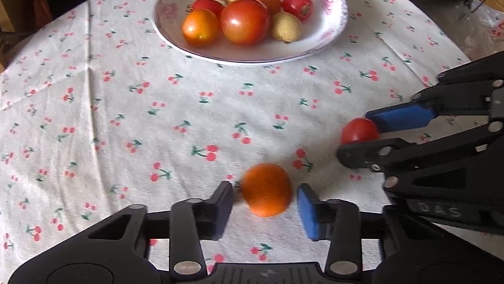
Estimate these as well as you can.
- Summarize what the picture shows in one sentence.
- Black grippers are positioned around small round fruits on a cherry-print tablecloth, with a dish of colorful produce behind them.
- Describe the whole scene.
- A round orange fruit sits between black gripper fingers over a white tablecloth printed with small red cherries. On the right, another black gripper with a blue pad is next to a small red fruit. At the top is a pale dish holding red, orange and tan produce.
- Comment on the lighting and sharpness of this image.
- The scene is brightly and fairly evenly lit, but the image is a little soft.
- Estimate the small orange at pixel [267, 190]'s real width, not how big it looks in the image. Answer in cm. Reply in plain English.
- Roughly 2.8 centimetres.
